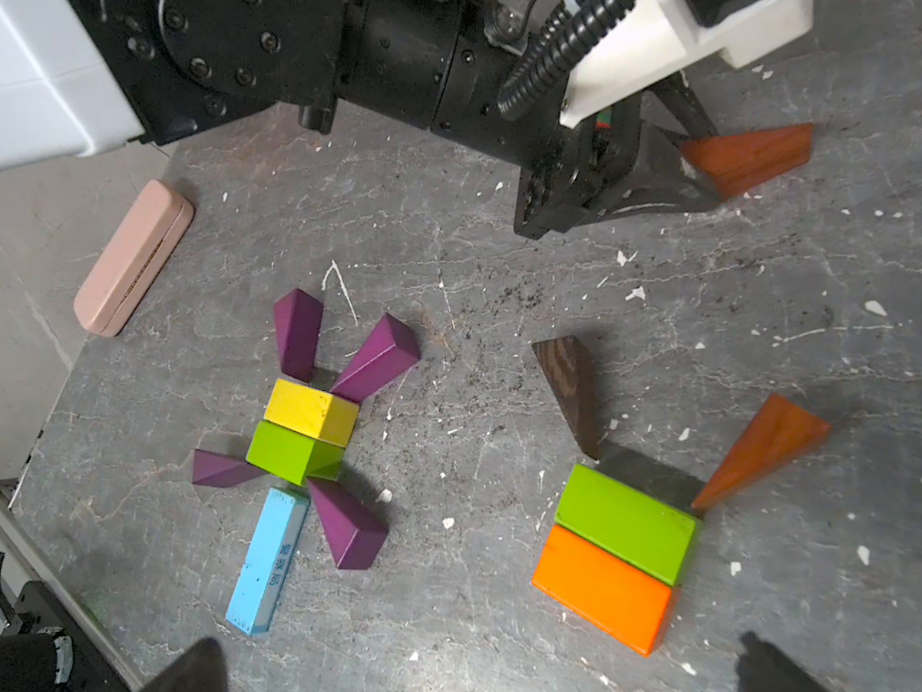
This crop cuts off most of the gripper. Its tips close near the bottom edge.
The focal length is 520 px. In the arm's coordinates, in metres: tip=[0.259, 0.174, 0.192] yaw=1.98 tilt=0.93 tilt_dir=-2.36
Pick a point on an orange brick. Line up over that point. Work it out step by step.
Orange brick: pixel (602, 587)
Where the gripper would land: (649, 624)
Offset right in the picture ≈ -0.020 m
Offset up in the picture ≈ 0.014 m
Picture right, in the arm's axes = (cos(yaw), sin(yaw)) = (cos(1.98), sin(1.98)) = (-0.398, 0.917)
Picture up, in the arm's axes = (-sin(yaw), cos(yaw)) = (-0.917, -0.398)
Move = offset right × picture right + offset up × picture up = -0.020 × (-0.398, 0.917) + 0.014 × (-0.917, -0.398) = (-0.005, -0.024) m
Goal = tip + move = (0.259, 0.174) + (-0.005, -0.024) = (0.254, 0.150) m
Length of the move = √((-0.005)² + (-0.024)²) = 0.025 m
Already lined up (within 0.02 m)? 0.025 ≥ 0.02, so no
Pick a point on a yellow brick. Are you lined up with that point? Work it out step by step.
Yellow brick: pixel (312, 409)
Where the gripper would land: (649, 624)
Offset right in the picture ≈ -0.210 m
Offset up in the picture ≈ 0.117 m
Picture right, in the arm's axes = (cos(yaw), sin(yaw)) = (cos(1.98), sin(1.98)) = (-0.398, 0.917)
Picture up, in the arm's axes = (-sin(yaw), cos(yaw)) = (-0.917, -0.398)
Move = offset right × picture right + offset up × picture up = -0.210 × (-0.398, 0.917) + 0.117 × (-0.917, -0.398) = (-0.024, -0.239) m
Goal = tip + move = (0.259, 0.174) + (-0.024, -0.239) = (0.235, -0.065) m
Length of the move = √((-0.024)² + (-0.239)²) = 0.240 m
Lined up (within 0.02 m)? 0.240 ≥ 0.02, so no
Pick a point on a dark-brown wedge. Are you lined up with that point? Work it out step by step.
Dark-brown wedge: pixel (570, 394)
Where the gripper would land: (649, 624)
Offset right in the picture ≈ -0.029 m
Offset up in the picture ≈ 0.101 m
Picture right, in the arm's axes = (cos(yaw), sin(yaw)) = (cos(1.98), sin(1.98)) = (-0.398, 0.917)
Picture up, in the arm's axes = (-sin(yaw), cos(yaw)) = (-0.917, -0.398)
Move = offset right × picture right + offset up × picture up = -0.029 × (-0.398, 0.917) + 0.101 × (-0.917, -0.398) = (-0.081, -0.067) m
Goal = tip + move = (0.259, 0.174) + (-0.081, -0.067) = (0.178, 0.107) m
Length of the move = √((-0.081)² + (-0.067)²) = 0.105 m
Lined up (within 0.02 m)? 0.105 ≥ 0.02, so no
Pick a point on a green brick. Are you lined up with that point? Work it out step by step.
Green brick: pixel (294, 453)
Where the gripper would land: (649, 624)
Offset right in the picture ≈ -0.221 m
Offset up in the picture ≈ 0.091 m
Picture right, in the arm's axes = (cos(yaw), sin(yaw)) = (cos(1.98), sin(1.98)) = (-0.398, 0.917)
Picture up, in the arm's axes = (-sin(yaw), cos(yaw)) = (-0.917, -0.398)
Move = offset right × picture right + offset up × picture up = -0.221 × (-0.398, 0.917) + 0.091 × (-0.917, -0.398) = (0.005, -0.239) m
Goal = tip + move = (0.259, 0.174) + (0.005, -0.239) = (0.264, -0.065) m
Length of the move = √(0.005² + (-0.239)²) = 0.239 m
Lined up (within 0.02 m)? 0.239 ≥ 0.02, so no
